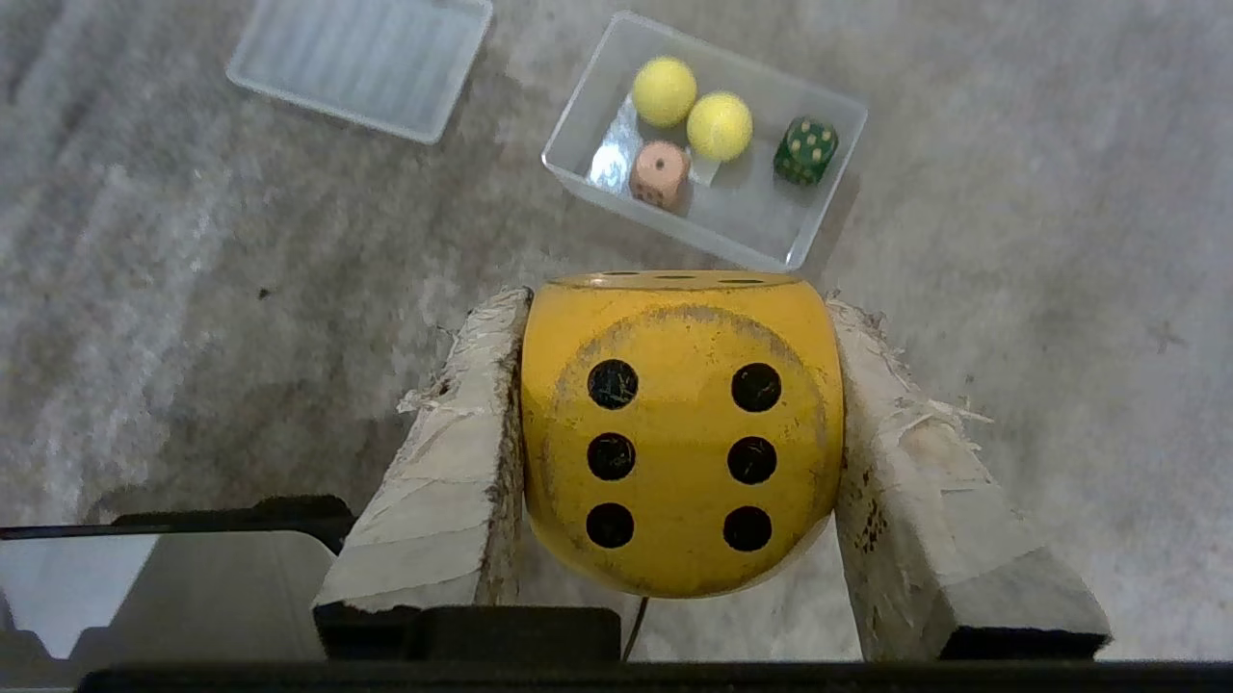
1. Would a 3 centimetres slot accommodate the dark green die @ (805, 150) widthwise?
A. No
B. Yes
A
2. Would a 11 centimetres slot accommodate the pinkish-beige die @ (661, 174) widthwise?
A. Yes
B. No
A
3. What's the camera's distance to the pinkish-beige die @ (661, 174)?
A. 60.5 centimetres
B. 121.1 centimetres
A
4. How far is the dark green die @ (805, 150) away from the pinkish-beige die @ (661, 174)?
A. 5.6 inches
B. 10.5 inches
A
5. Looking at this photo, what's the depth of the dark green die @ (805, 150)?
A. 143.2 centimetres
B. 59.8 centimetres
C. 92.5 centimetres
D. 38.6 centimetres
B
